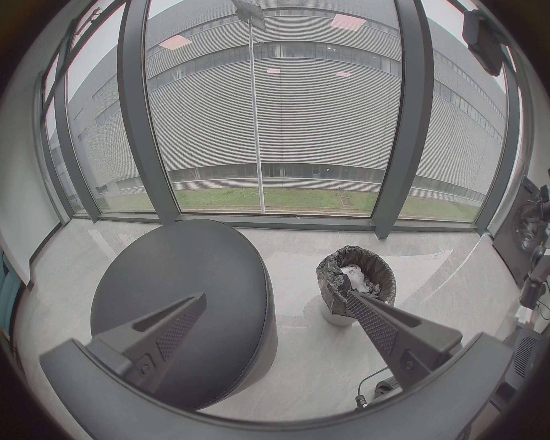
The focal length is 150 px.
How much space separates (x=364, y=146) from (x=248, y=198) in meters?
0.738

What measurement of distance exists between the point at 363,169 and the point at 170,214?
1280 millimetres

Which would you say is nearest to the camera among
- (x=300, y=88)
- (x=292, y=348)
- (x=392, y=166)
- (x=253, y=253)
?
(x=253, y=253)

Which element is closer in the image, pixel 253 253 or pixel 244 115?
pixel 253 253

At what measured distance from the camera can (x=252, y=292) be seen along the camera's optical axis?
0.166 meters

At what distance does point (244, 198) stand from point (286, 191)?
270 millimetres

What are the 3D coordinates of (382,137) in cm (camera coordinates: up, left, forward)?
(44.8, -56.6, 61.9)

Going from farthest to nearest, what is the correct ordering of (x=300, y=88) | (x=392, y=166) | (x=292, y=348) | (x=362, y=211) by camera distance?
(x=362, y=211)
(x=392, y=166)
(x=300, y=88)
(x=292, y=348)

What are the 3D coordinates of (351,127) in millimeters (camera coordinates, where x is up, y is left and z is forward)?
(472, -380, 623)

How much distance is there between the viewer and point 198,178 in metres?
0.864

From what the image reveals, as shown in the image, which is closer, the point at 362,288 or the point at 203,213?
the point at 362,288

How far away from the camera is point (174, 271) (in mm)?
186

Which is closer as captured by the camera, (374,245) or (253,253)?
(253,253)

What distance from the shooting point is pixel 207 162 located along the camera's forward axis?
2.615 ft

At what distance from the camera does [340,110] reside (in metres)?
0.579

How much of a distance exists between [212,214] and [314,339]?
0.930 meters

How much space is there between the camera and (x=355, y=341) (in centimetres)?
42.0

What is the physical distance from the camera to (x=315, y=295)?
1.935ft

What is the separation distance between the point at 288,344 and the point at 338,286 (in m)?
0.296

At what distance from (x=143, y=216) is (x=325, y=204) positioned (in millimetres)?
1459

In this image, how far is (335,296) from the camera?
14.32 inches

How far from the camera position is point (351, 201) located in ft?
2.862

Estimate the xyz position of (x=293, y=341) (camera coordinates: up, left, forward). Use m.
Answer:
(-0.431, -0.066, 0.449)
